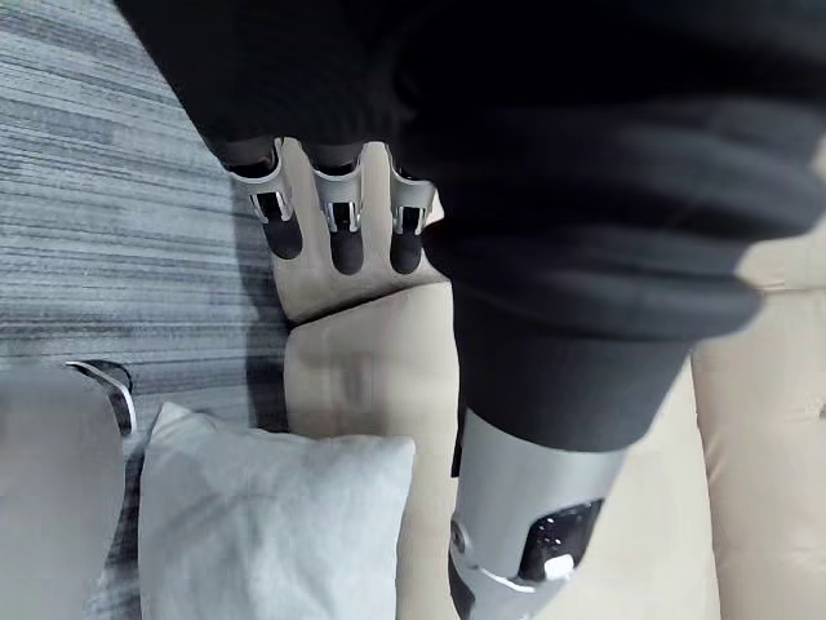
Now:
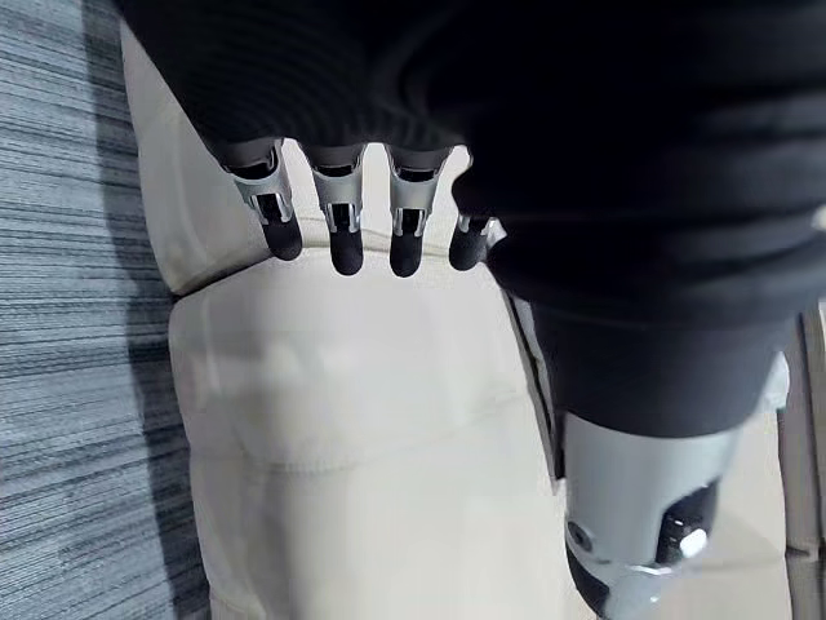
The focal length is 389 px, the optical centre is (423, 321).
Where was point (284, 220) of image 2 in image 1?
on the gripper
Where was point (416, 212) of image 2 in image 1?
on the gripper
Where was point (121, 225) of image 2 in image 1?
[248, 254]
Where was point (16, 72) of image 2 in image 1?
[165, 119]
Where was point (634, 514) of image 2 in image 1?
on the gripper
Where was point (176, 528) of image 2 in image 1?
hidden
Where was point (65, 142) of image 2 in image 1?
[204, 178]
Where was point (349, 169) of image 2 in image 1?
on the gripper
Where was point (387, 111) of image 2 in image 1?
on the gripper
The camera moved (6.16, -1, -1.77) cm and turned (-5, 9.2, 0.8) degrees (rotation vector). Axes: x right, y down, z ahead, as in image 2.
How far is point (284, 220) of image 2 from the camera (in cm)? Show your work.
Same point in image 1: it moves with the camera, so can't triangulate
Depth ≈ 14.9 cm
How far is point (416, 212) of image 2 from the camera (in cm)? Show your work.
Same point in image 1: it moves with the camera, so can't triangulate
Depth ≈ 15.4 cm
